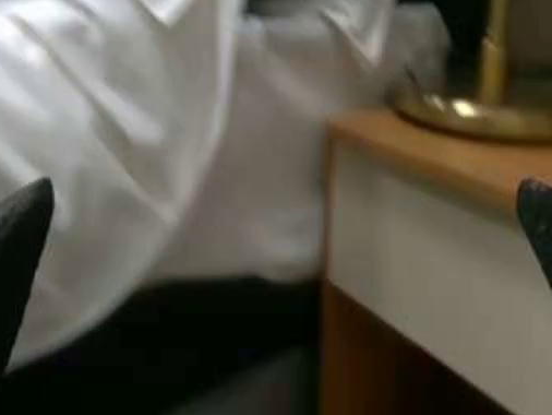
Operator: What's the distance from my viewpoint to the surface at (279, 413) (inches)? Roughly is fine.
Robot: 31in
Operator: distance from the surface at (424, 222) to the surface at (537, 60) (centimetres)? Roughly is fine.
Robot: 32cm
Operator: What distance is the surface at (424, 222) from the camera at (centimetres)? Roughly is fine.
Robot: 56cm
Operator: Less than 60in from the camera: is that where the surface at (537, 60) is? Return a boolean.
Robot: true
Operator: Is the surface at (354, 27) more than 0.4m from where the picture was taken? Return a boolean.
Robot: true
